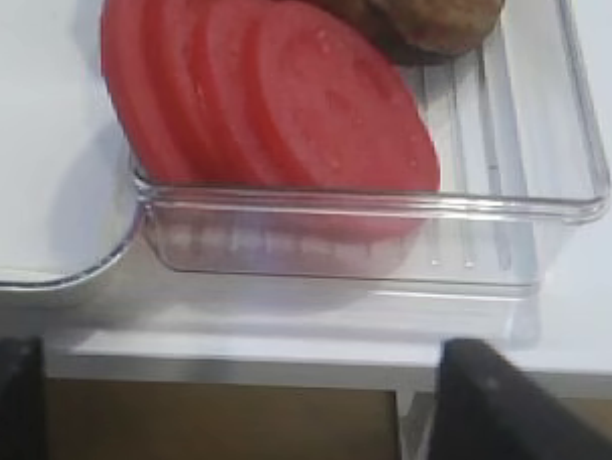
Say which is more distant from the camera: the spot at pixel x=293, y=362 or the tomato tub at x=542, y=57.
The tomato tub at x=542, y=57.

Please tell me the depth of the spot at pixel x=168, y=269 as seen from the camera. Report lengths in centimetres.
30.6 cm.

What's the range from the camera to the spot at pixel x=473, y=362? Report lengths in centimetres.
11.1 cm.

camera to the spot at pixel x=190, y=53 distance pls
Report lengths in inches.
11.0 in.

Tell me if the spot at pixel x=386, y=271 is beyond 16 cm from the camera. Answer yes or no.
Yes.

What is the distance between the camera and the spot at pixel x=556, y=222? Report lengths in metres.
0.274 m.

